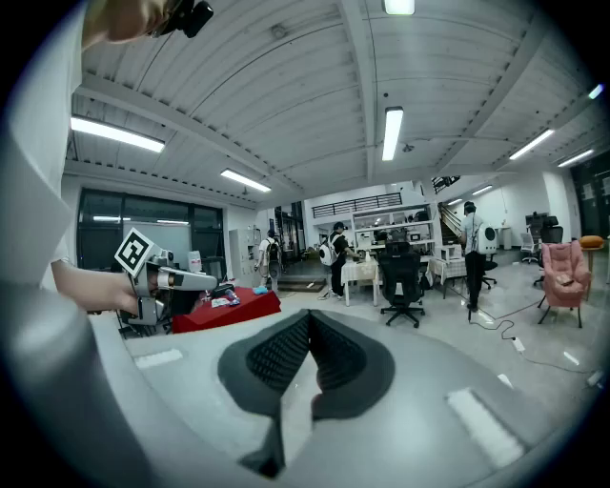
> For this image, determine the depth of the spot at pixel <369, 163>. Use a full sentence.
The spot at pixel <369, 163> has a depth from the camera of 8.3 ft.
> Out of the spot at pixel <204, 185> and the spot at pixel <239, 240>, which is closer in? Use a full sentence.
Of the spot at pixel <204, 185> and the spot at pixel <239, 240>, the lower depth value goes to the spot at pixel <204, 185>.
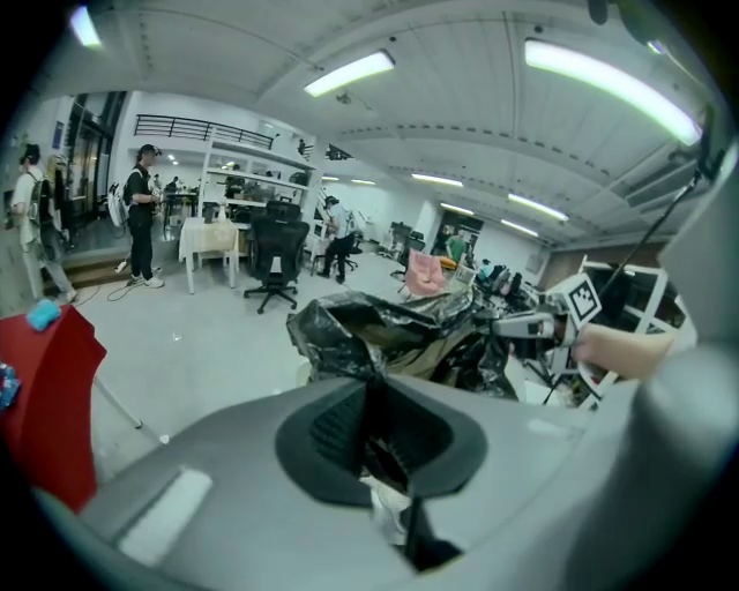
> For this image, determine the depth of the spot at pixel <214, 321>. Use a full sentence.
The spot at pixel <214, 321> has a depth from the camera of 4.3 ft.
> Out of the spot at pixel <415, 148> and the spot at pixel <305, 361>, which is closer in? Use a full sentence.
Of the spot at pixel <415, 148> and the spot at pixel <305, 361>, the lower depth value goes to the spot at pixel <305, 361>.
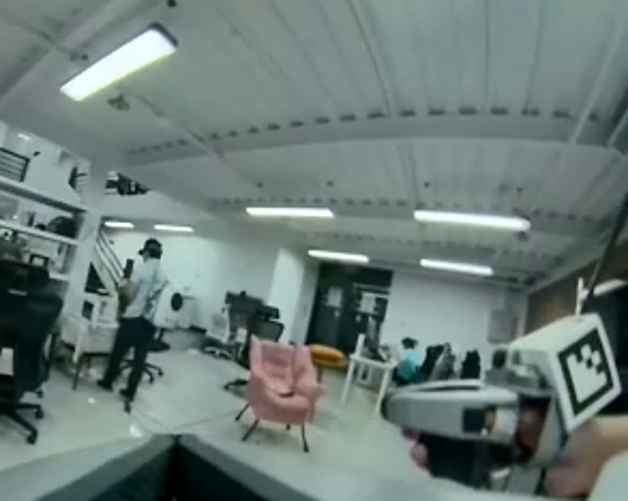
> For this image, determine the depth of the spot at pixel <230, 153>. Use a full sentence.
The spot at pixel <230, 153> has a depth from the camera of 11.1 ft.
> Out of the spot at pixel <46, 123> and the spot at pixel <80, 442>, which is closer in? Use a full sentence.
Of the spot at pixel <46, 123> and the spot at pixel <80, 442>, the lower depth value goes to the spot at pixel <80, 442>.
